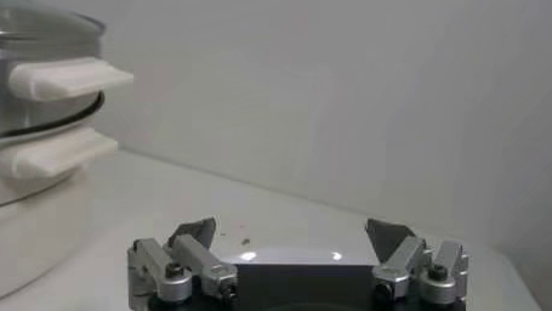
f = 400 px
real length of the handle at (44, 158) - 9cm
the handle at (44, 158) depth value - 29cm
